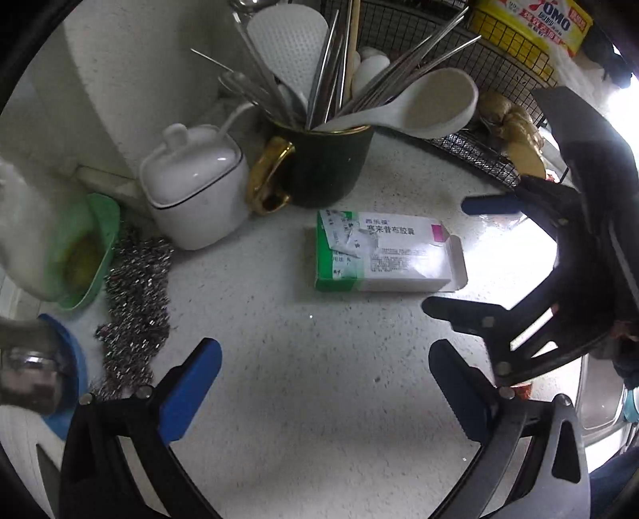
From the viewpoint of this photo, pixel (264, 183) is 14.2 centimeters away.
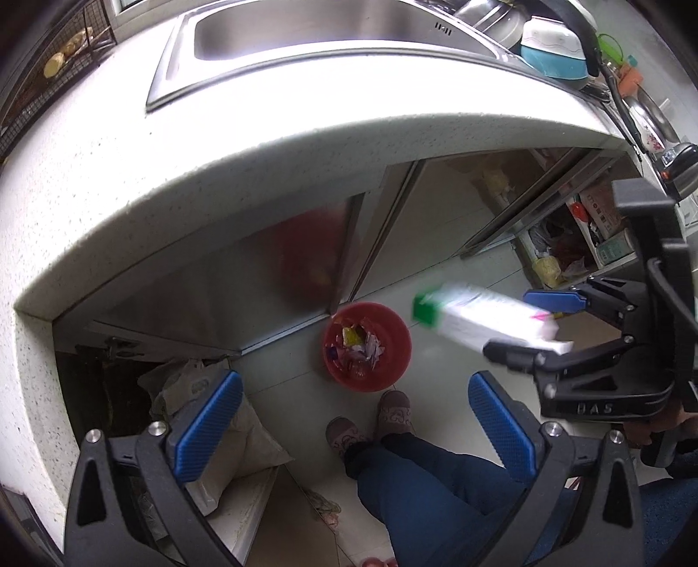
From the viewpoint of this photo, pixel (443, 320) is 17.4 centimeters away.
